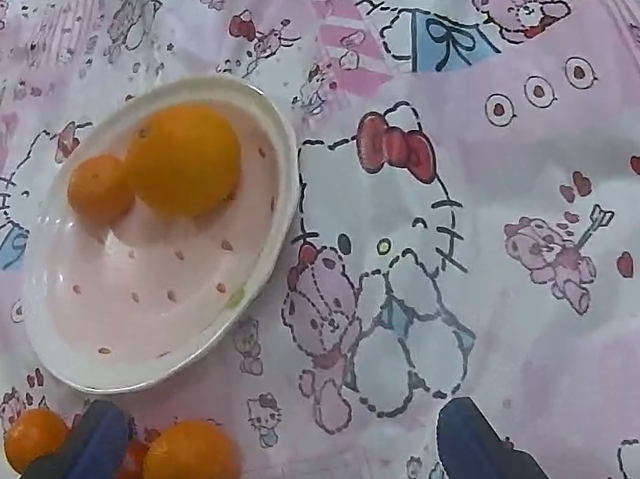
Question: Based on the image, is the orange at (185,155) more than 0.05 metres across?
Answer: Yes

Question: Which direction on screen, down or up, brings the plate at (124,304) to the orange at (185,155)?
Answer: Up

